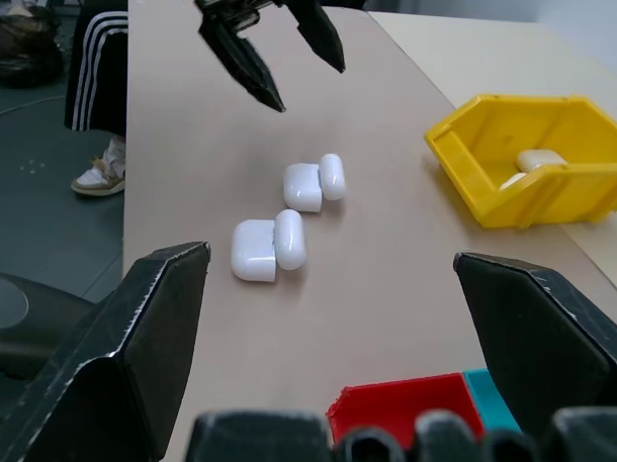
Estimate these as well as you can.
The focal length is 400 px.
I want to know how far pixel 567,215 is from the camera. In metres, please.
I'd estimate 0.363 metres.

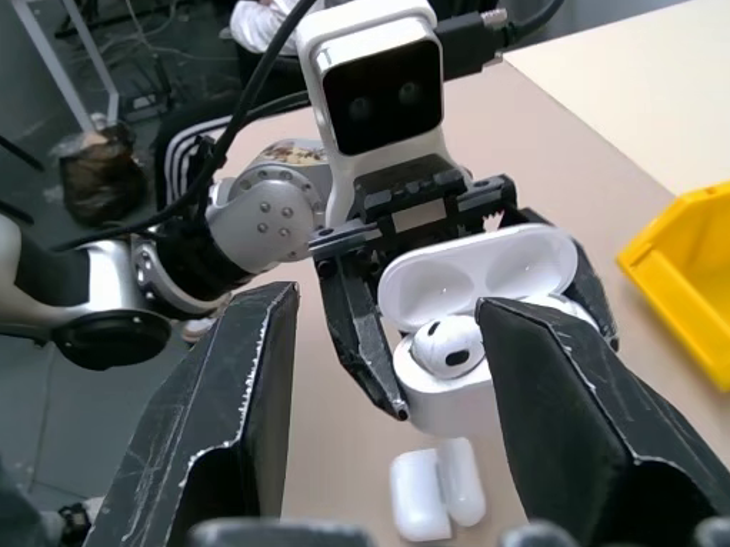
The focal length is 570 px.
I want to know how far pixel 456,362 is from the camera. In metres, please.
I'd estimate 0.141 metres.

